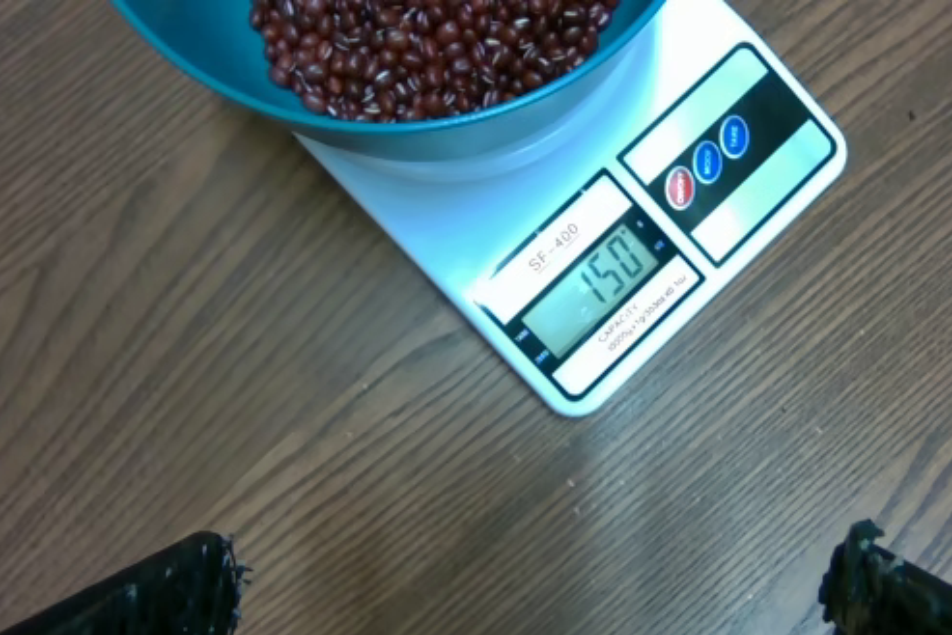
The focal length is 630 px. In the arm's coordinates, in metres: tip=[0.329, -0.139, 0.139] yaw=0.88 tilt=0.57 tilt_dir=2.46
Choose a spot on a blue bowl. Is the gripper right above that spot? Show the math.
Blue bowl: at (197, 29)
Where the gripper would land: (541, 480)
Offset right in the image ≈ -0.100 m
Offset up in the image ≈ 0.134 m
Image right, in the arm's axes = (cos(yaw), sin(yaw)) = (cos(0.88), sin(0.88)) = (0.637, 0.771)
Image up, in the arm's axes = (-sin(yaw), cos(yaw)) = (-0.771, 0.637)
Move = offset right × image right + offset up × image up = -0.100 × (0.637, 0.771) + 0.134 × (-0.771, 0.637) = (-0.167, 0.008) m
Goal = tip + move = (0.329, -0.139) + (-0.167, 0.008) = (0.162, -0.131) m
Length of the move = √((-0.167)² + 0.008²) = 0.167 m
Lined up (within 0.02 m)? 0.167 ≥ 0.02, so no
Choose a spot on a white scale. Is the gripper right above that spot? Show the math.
White scale: at (580, 234)
Where the gripper would land: (541, 480)
Offset right in the image ≈ 0.014 m
Offset up in the image ≈ 0.090 m
Image right, in the arm's axes = (cos(yaw), sin(yaw)) = (cos(0.88), sin(0.88)) = (0.637, 0.771)
Image up, in the arm's axes = (-sin(yaw), cos(yaw)) = (-0.771, 0.637)
Move = offset right × image right + offset up × image up = 0.014 × (0.637, 0.771) + 0.090 × (-0.771, 0.637) = (-0.060, 0.068) m
Goal = tip + move = (0.329, -0.139) + (-0.060, 0.068) = (0.269, -0.071) m
Length of the move = √((-0.060)² + 0.068²) = 0.091 m
Lined up (within 0.02 m)? 0.091 ≥ 0.02, so no
